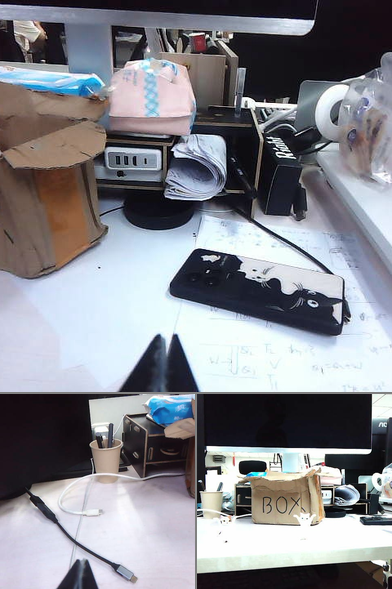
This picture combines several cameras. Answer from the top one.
1. what is distance between the point at (x=117, y=144) and the phone seen at (x=260, y=291)
0.270 m
2. ok so the point at (x=314, y=16) and the phone seen at (x=260, y=291), which one is further away from the camera in this shot
the point at (x=314, y=16)
3. camera to the point at (x=119, y=182) distance pls
0.523 m
4. How far from the camera would you say the point at (x=273, y=14) is?
0.488 m
5. camera to the point at (x=88, y=350) longer than camera to the point at (x=323, y=241)? Answer yes or no.
no
6. What is the distance between the camera and the point at (x=117, y=144)?
0.500 m
7. Based on this photo, what's the distance between the point at (x=273, y=14) and the point at (x=88, y=350)?
0.448 m
8. Let me know the depth of the point at (x=305, y=159).
0.747 m
